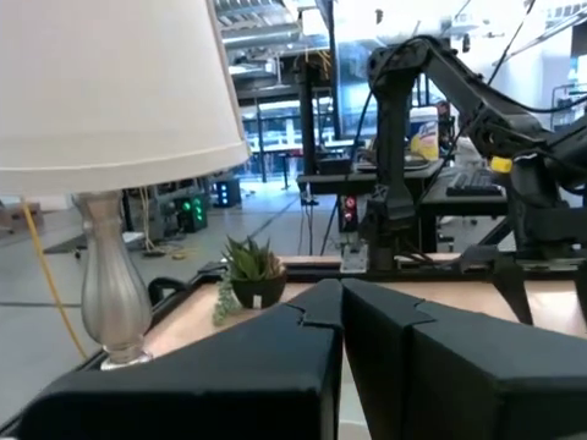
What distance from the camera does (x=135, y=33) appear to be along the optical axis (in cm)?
24.7

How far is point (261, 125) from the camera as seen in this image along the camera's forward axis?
4655mm

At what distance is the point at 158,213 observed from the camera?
4.238 m

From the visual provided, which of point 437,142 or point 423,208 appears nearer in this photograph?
point 423,208

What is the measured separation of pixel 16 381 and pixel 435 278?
7.463ft

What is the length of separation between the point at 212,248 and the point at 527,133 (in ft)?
11.376

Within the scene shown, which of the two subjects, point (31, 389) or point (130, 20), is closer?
point (130, 20)

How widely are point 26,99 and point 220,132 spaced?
12.8cm

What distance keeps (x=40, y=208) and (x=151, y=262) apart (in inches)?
80.66

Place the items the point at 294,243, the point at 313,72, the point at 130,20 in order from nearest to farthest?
the point at 130,20 < the point at 313,72 < the point at 294,243

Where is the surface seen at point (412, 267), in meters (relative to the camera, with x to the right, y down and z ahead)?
(0.232, 0.092, 0.766)

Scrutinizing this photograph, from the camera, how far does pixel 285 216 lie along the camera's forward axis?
167.97 inches

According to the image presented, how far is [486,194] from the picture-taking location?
3.756 ft

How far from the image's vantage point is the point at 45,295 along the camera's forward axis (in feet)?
10.520

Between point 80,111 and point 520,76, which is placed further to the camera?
point 520,76

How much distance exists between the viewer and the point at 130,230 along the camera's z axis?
4.112 m

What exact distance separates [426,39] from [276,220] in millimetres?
3683

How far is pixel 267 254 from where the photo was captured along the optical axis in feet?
2.135

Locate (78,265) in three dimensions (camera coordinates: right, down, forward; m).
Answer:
(-2.126, 0.456, 3.931)

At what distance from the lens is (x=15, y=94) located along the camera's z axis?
22.3 cm

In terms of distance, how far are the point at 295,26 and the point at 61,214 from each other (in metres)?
3.496

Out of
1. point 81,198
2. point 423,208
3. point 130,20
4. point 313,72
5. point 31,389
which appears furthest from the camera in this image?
point 31,389

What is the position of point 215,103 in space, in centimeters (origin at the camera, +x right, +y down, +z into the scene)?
(-6.0, -9.0, 30.8)
